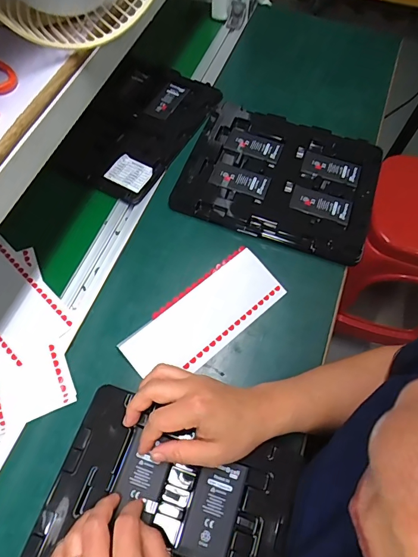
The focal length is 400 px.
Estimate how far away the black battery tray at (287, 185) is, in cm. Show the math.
Edges: (187, 157), (371, 215)
True span ≈ 29.0 cm
Span in the image = sqrt((371 - 187)^2 + (215 - 157)^2) = 193 px
Depth = focal length * true span / span in the image = 400 * 29.0 / 193 = 60.1 cm
